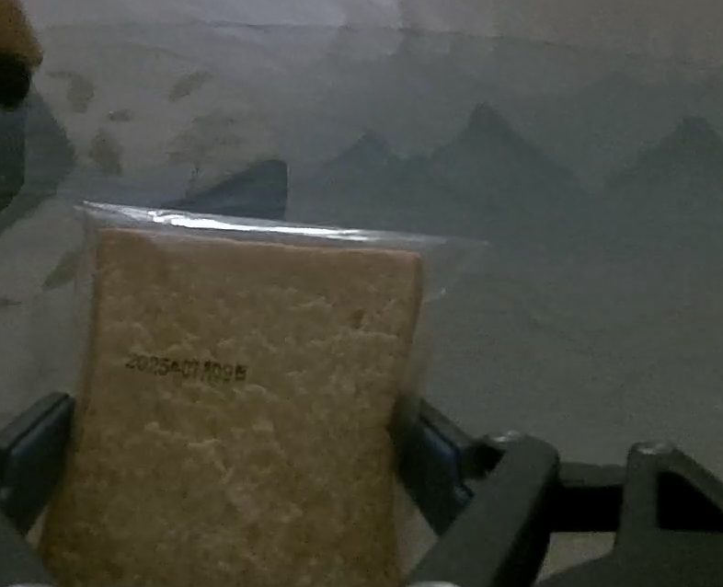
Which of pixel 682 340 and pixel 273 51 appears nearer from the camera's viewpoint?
pixel 682 340

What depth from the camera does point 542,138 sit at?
14.24 inches

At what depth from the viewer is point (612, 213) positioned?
0.34 meters

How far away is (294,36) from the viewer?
0.40 meters

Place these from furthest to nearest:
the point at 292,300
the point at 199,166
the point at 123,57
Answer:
the point at 123,57 > the point at 199,166 > the point at 292,300

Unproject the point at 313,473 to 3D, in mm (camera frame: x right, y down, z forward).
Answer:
(-8, 32, 121)

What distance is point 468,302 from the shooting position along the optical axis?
0.31 meters

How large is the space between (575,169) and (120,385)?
0.29 metres

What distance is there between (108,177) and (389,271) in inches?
9.70

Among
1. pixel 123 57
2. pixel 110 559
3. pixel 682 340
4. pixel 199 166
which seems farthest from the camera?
pixel 123 57

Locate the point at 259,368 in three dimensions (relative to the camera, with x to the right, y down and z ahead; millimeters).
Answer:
(-19, 14, 129)

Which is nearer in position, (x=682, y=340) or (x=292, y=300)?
(x=292, y=300)

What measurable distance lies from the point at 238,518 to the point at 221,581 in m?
0.01

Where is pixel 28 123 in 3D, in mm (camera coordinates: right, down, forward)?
(-193, -99, 360)

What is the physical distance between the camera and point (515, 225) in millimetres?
331

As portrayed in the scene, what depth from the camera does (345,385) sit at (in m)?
0.13

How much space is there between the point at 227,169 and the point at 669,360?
0.24m

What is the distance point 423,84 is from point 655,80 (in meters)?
0.15

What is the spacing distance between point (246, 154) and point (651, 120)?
0.779ft

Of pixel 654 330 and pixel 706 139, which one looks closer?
pixel 654 330

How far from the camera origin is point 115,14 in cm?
41.5

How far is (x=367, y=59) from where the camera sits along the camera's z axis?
391mm

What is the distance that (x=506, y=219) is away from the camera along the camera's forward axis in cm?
33.2
